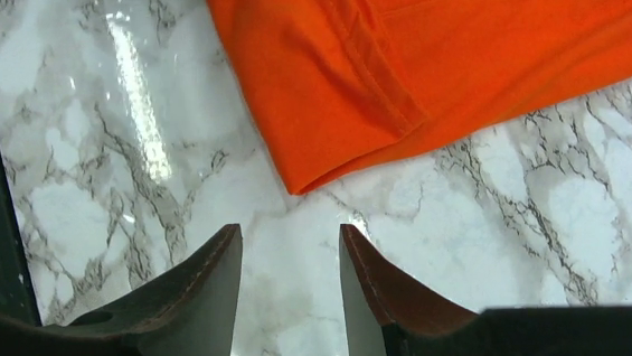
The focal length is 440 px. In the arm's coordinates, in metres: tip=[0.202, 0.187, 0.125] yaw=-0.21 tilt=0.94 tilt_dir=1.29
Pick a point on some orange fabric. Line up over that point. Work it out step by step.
Orange fabric: at (387, 31)
Spot straight below the gripper: (279, 223)
Gap right in the picture ~ 0.063 m
Gap up in the picture ~ 0.112 m
Picture right, in the arm's axes = (cos(yaw), sin(yaw)) = (cos(-0.21), sin(-0.21)) = (0.978, -0.208)
Picture up, in the arm's axes = (-sin(yaw), cos(yaw)) = (0.208, 0.978)
Move = gap right * picture right + gap up * picture up = 0.063 * (0.978, -0.208) + 0.112 * (0.208, 0.978) = (0.085, 0.096) m
Target = tip + move = (0.202, 0.187) + (0.085, 0.096) = (0.287, 0.283) m
Distance to move = sqrt(0.085**2 + 0.096**2) = 0.128 m
Already lined up (within 0.02 m)? 0.128 >= 0.02, so no
